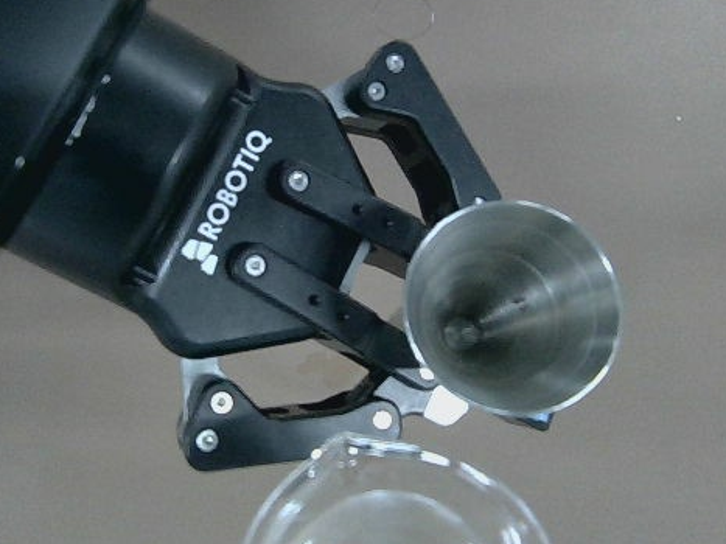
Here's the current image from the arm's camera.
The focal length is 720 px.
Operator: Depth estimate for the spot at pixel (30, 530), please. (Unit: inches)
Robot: 14.9 inches
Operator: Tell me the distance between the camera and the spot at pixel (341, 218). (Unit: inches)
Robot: 7.2 inches
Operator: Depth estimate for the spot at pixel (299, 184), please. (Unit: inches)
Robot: 7.1 inches
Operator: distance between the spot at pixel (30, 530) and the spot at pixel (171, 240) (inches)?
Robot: 11.2 inches
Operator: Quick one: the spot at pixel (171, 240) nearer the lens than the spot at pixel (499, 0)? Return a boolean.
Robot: true
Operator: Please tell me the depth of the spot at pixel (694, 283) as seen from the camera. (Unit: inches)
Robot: 17.3 inches
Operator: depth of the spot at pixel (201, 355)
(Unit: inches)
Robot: 7.1 inches
